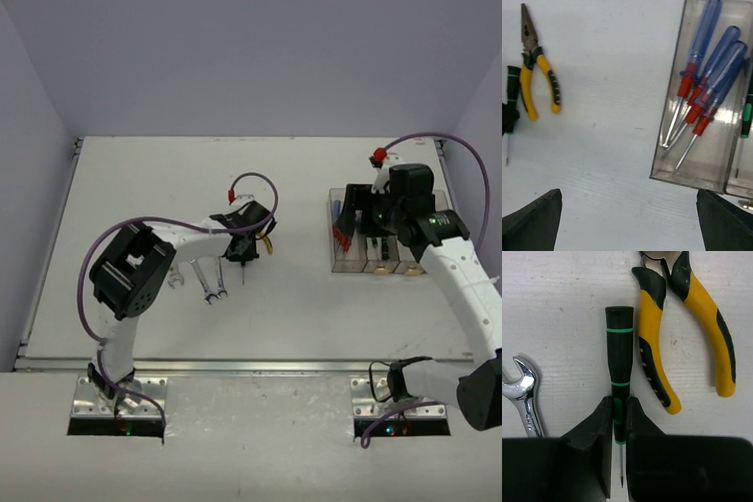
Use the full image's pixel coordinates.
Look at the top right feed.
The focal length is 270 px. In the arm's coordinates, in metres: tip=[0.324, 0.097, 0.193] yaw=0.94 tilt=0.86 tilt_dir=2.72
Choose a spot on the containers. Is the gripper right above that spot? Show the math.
Containers: at (689, 181)
Spot straight below the gripper: (666, 170)
Offset right in the image: about 0.028 m
Offset up in the image: about -0.015 m
Image right, in the arm's axes = (cos(yaw), sin(yaw)) = (cos(0.94), sin(0.94)) = (0.590, 0.808)
Image up, in the arm's axes = (-sin(yaw), cos(yaw)) = (-0.808, 0.590)
Move = offset right * image right + offset up * image up = 0.028 * (0.590, 0.808) + (-0.015) * (-0.808, 0.590) = (0.029, 0.014) m
Goal = tip + move = (0.324, 0.097) + (0.029, 0.014) = (0.353, 0.111) m
Distance to move = sqrt(0.029^2 + 0.014^2) = 0.032 m
Lined up (within 0.02 m)? 0.032 >= 0.02, so no
